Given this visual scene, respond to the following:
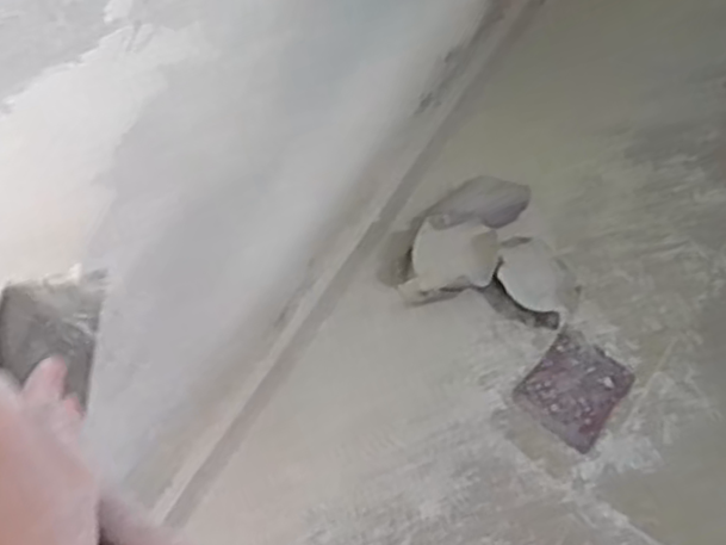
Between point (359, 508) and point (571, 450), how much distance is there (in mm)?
203

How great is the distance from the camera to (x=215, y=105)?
0.43 meters

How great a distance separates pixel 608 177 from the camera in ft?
2.98

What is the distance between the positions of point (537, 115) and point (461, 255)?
20.3 cm

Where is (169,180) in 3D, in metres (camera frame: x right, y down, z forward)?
(-0.101, -0.048, 0.433)

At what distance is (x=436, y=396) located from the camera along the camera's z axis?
80.6 cm

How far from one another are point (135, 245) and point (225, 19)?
0.404ft

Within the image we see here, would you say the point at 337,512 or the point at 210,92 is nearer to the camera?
the point at 210,92

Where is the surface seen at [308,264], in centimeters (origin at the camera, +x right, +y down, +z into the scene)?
(-4.8, -0.7, 72.6)

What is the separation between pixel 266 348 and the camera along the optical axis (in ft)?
2.35

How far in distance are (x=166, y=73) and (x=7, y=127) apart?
0.320 feet

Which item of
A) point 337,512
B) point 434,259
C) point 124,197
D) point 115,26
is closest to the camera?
point 115,26

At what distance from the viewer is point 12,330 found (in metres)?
0.35

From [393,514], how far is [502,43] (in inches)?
19.90

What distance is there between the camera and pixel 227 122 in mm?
457

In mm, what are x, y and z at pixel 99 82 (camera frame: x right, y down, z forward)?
(-105, -76, 329)

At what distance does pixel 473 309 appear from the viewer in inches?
33.24

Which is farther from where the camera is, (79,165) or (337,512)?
(337,512)

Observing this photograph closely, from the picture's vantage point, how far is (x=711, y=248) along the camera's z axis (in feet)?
2.92

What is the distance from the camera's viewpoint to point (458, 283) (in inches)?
32.55

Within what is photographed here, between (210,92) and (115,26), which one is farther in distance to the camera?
(210,92)

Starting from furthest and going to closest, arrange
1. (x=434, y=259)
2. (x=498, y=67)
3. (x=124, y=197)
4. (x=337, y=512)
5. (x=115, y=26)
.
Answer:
(x=498, y=67)
(x=434, y=259)
(x=337, y=512)
(x=124, y=197)
(x=115, y=26)

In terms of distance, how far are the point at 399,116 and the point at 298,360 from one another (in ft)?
0.82
